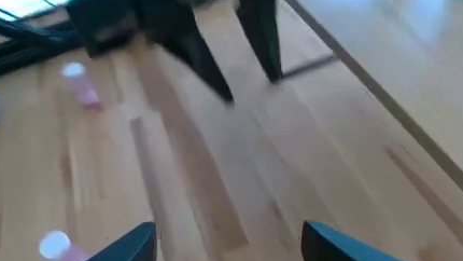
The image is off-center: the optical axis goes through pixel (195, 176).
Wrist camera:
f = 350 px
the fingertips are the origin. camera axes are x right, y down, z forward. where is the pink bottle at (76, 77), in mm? (-182, -153, 365)
